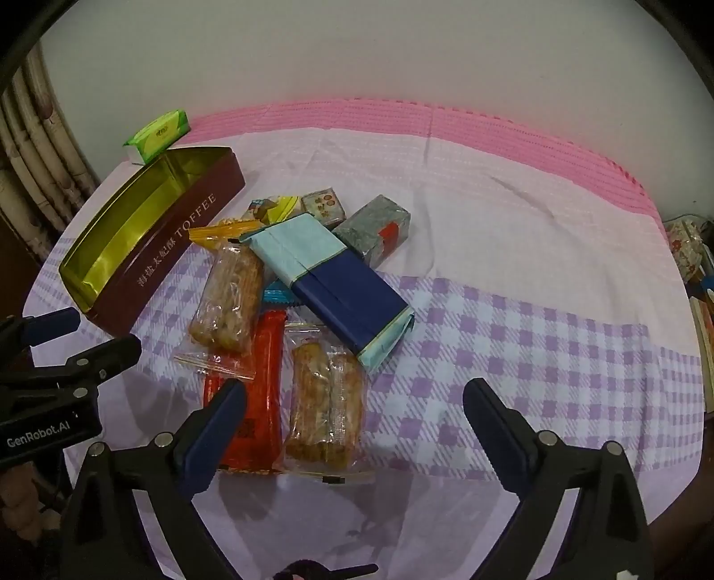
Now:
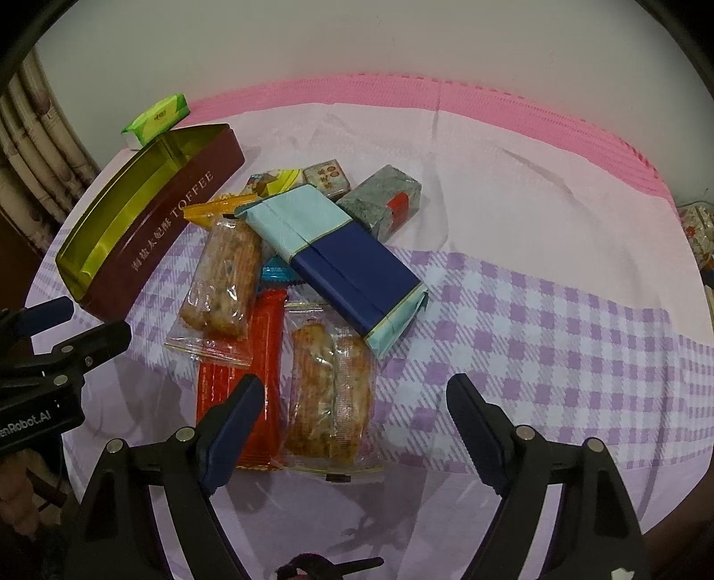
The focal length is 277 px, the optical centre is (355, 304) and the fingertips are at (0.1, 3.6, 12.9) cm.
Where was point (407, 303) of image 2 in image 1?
[395, 324]
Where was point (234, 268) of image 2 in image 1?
[239, 290]
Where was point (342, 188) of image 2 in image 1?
[337, 217]
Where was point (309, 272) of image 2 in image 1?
[307, 296]
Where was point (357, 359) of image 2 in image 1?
[350, 374]
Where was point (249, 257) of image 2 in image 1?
[253, 280]
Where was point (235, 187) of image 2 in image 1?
[237, 210]
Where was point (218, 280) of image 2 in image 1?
[225, 300]
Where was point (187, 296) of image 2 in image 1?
[196, 314]
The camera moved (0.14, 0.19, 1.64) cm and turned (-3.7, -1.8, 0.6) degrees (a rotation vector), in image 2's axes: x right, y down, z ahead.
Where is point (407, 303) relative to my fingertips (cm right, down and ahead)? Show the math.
Same point in image 1: (395, 324)
Lens distortion: small
Corrected for the turn = (395, 324) rotated by (3.7, 1.8, -0.6) degrees = (404, 306)
Disparity in x = 404 − 407 = -3 px, too small to triangulate
Depth ≈ 14.1 cm
Right of the camera = (x − centre x) × depth ÷ focal length = (407 − 355) × 14.1 ÷ 277 = 2.6 cm
Down from the camera = (y − centre y) × depth ÷ focal length = (303 − 304) × 14.1 ÷ 277 = -0.1 cm
Offset = (right, down, depth) − fingertips = (2.6, -0.1, 14.1) − (0.1, 3.6, 12.9) = (2.5, -3.7, 1.2) cm
If I closed now, would that point be between the fingertips? no
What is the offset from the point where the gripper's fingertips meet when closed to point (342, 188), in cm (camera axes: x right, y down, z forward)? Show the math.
Same point in image 1: (337, 217)
Lens distortion: small
Corrected for the turn = (337, 217) rotated by (3.7, 1.8, -0.6) degrees = (344, 197)
Disparity in y = 197 − 188 = 9 px, too small to triangulate
Depth ≈ 17.2 cm
Right of the camera ≈ -0.9 cm
Down from the camera ≈ -7.7 cm
Offset = (right, down, depth) − fingertips = (-0.9, -7.7, 17.2) − (0.1, 3.6, 12.9) = (-1.0, -11.3, 4.3) cm
If I closed now, would that point be between the fingertips? no
